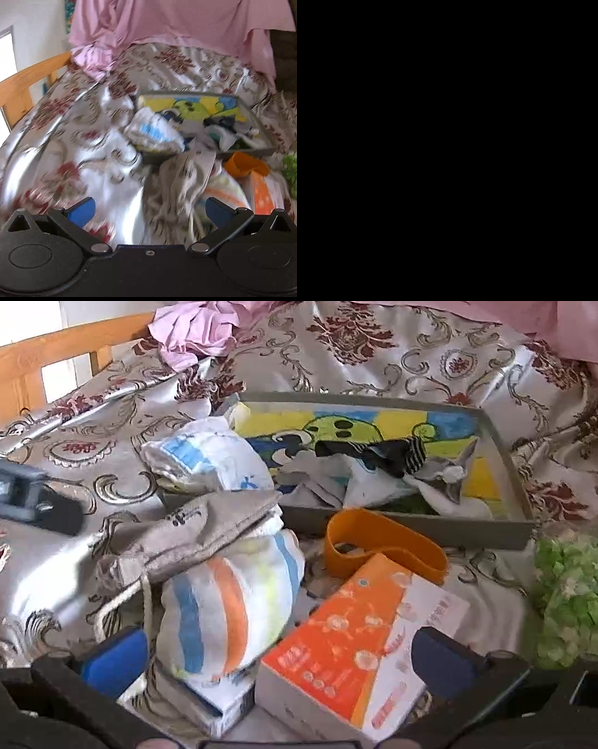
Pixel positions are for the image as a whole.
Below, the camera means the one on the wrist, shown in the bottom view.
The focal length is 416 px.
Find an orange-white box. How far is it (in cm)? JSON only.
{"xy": [364, 644], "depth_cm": 21.7}
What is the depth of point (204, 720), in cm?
20.0
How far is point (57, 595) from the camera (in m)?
0.263
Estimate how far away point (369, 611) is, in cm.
23.8
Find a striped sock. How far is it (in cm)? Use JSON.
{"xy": [231, 606], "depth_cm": 21.1}
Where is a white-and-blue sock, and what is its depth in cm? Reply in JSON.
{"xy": [208, 461], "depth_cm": 38.2}
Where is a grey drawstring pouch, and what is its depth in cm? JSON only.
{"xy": [197, 533], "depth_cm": 28.5}
